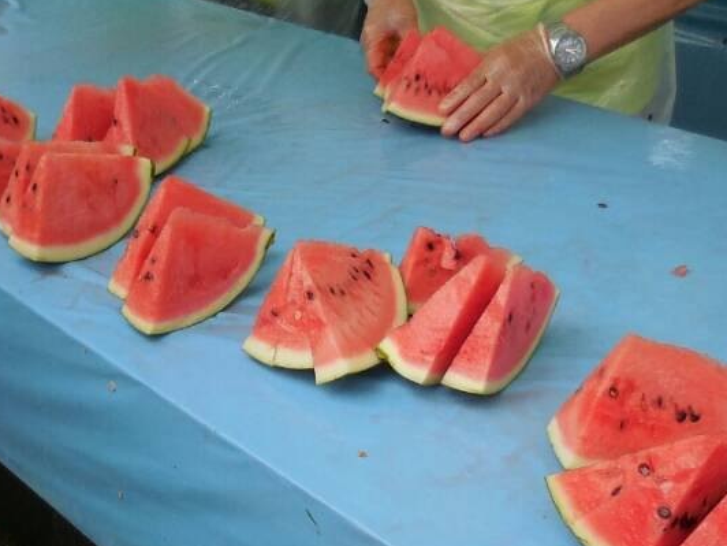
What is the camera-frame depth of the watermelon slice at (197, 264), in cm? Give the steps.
Opposite edges: (216, 217), (149, 336)
Actual span across the line of sight: about 21.5 cm
Span in pixels = sqrt((216 - 149)^2 + (336 - 217)^2) = 137 px
Focal length: about 1120 px
Distance = focal length * actual span / span in pixels = 1120 * 21.5 / 137 = 175.8 cm
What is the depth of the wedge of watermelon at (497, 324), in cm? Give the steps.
Opposite edges: (543, 271), (468, 394)
Actual span across the line of sight: about 19.1 cm
Span in pixels = sqrt((543 - 468)^2 + (394 - 271)^2) = 144 px
Distance = focal length * actual span / span in pixels = 1120 * 19.1 / 144 = 148.6 cm
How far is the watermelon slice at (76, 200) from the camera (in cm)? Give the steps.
Opposite edges: (3, 207), (144, 206)
Actual span across the line of sight: about 24.8 cm
Span in pixels = sqrt((144 - 3)^2 + (207 - 206)^2) = 141 px
Distance = focal length * actual span / span in pixels = 1120 * 24.8 / 141 = 197.0 cm
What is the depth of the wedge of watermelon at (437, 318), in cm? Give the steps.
Opposite edges: (496, 250), (413, 383)
Actual span across the line of sight: about 21.2 cm
Span in pixels = sqrt((496 - 413)^2 + (383 - 250)^2) = 157 px
Distance = focal length * actual span / span in pixels = 1120 * 21.2 / 157 = 151.2 cm
